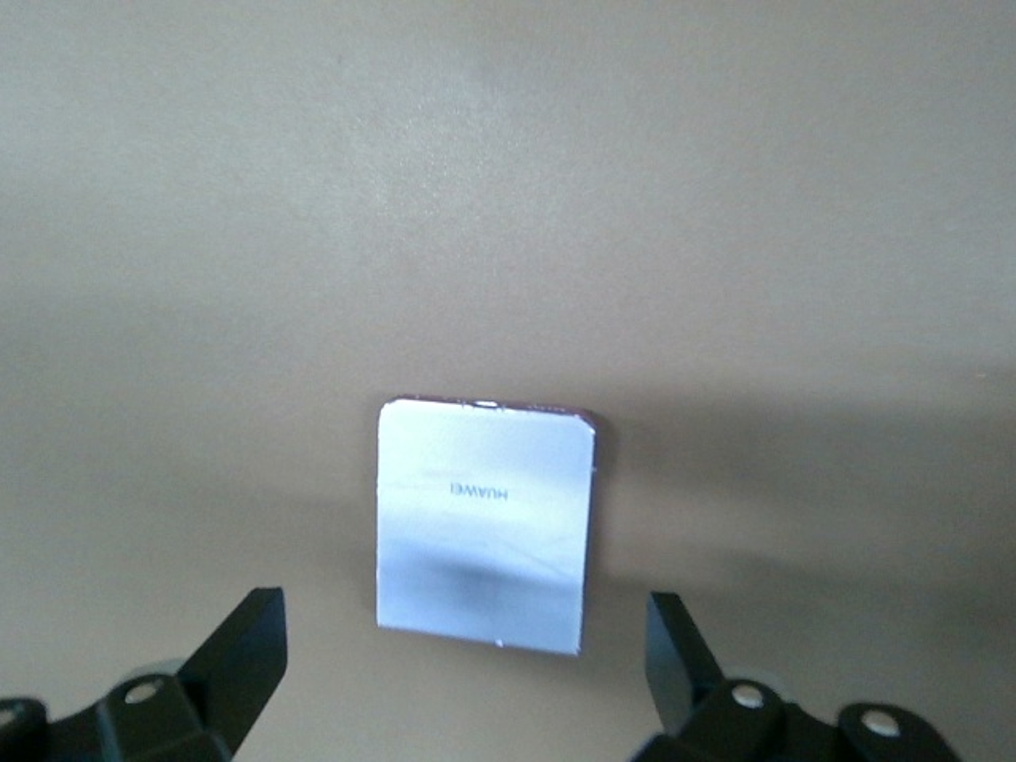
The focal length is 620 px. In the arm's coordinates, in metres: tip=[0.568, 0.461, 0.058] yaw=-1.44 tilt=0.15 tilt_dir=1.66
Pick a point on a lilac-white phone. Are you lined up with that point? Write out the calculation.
Lilac-white phone: pixel (486, 523)
Where the gripper would land: (498, 544)
Gap right in the image ≈ -0.004 m
Gap up in the image ≈ 0.008 m
Image right, in the arm's axes = (cos(yaw), sin(yaw)) = (cos(-1.44), sin(-1.44)) = (0.130, -0.991)
Image up, in the arm's axes = (-sin(yaw), cos(yaw)) = (0.991, 0.130)
Move = gap right · image right + gap up · image up = -0.004 · (0.130, -0.991) + 0.008 · (0.991, 0.130) = (0.007, 0.005) m
New position = tip + move = (0.568, 0.461) + (0.007, 0.005) = (0.575, 0.466) m
Distance to move = √(0.007² + 0.005²) = 0.009 m
Lined up (within 0.02 m)? 0.009 < 0.02, so yes
